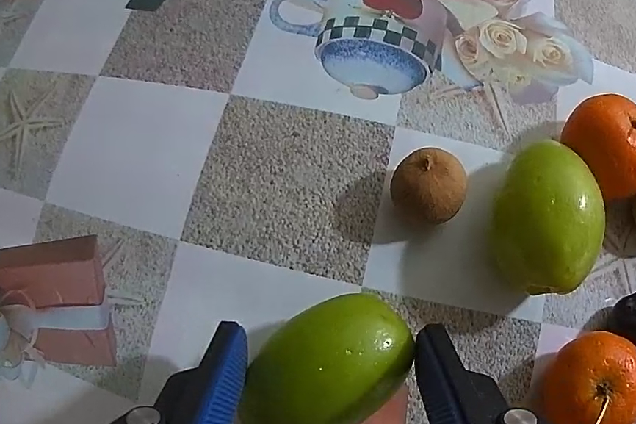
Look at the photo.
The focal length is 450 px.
Accounting for perspective, the smaller of the green fruit at [336, 361] and the kiwi at [429, 182] is the kiwi.
In this shot, the vertical image direction of the green fruit at [336, 361] with respect to the kiwi at [429, 182] is down.
